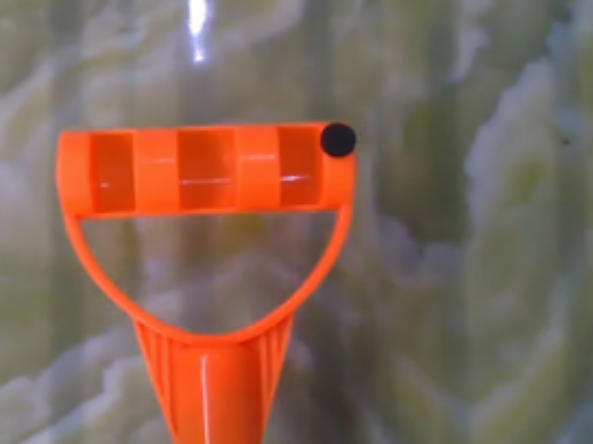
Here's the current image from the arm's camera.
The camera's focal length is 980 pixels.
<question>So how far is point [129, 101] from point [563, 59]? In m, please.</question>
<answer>0.140</answer>
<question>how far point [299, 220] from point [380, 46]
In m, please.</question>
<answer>0.062</answer>
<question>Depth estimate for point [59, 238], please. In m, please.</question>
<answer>0.300</answer>
